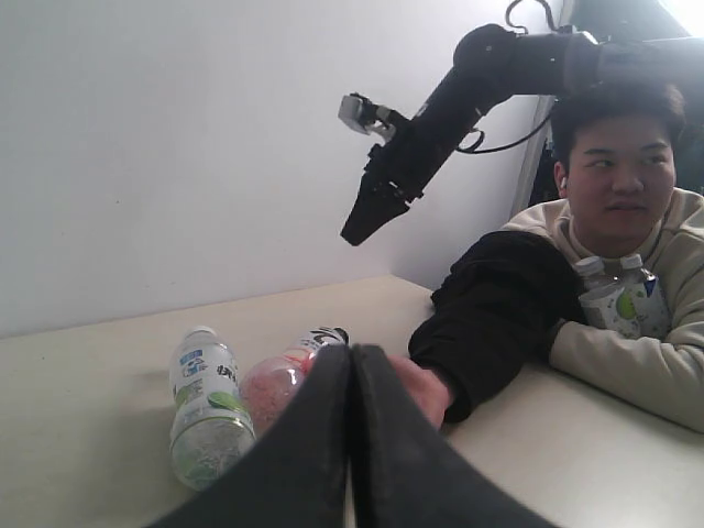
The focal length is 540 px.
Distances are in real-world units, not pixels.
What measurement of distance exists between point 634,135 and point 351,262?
0.57m

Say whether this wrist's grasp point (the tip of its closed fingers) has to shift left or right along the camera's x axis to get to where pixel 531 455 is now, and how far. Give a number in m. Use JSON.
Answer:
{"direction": "right", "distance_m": 0.192}

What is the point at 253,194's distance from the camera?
34.14 inches

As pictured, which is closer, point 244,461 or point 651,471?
point 244,461

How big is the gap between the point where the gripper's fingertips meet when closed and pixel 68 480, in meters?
0.43

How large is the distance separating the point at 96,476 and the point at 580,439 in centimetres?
51.1

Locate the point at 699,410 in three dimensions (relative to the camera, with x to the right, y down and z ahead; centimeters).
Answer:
(43.5, 21.3, 68.1)

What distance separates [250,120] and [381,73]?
0.28 m

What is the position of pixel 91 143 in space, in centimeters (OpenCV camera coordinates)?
(-31.8, -11.9, 67.3)

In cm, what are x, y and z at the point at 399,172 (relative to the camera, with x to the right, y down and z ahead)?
(5.1, -6.9, 55.0)

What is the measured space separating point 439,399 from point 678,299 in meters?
0.44

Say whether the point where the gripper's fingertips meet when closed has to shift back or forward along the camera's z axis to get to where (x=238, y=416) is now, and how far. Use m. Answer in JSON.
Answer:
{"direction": "forward", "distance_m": 0.340}

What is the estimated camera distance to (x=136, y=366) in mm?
644

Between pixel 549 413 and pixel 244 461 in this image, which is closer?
pixel 244 461

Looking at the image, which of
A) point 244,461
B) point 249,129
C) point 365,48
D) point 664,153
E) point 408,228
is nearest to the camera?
point 244,461

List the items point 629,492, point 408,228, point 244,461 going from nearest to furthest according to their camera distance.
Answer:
point 244,461, point 629,492, point 408,228

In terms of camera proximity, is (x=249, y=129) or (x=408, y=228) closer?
(x=249, y=129)

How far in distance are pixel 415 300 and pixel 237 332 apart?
1.340 feet

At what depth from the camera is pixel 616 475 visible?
0.57m

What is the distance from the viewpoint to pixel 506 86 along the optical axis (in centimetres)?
51.8

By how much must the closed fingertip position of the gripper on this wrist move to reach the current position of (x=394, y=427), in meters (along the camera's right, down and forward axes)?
(0.005, -0.003, -0.037)

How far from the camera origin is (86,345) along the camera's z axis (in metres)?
0.68

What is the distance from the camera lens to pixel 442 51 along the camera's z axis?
104.7cm

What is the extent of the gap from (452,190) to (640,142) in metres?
0.58

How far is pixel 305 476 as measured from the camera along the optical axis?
0.07 metres

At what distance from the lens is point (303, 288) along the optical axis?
102.1 centimetres

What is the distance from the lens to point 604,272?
788mm
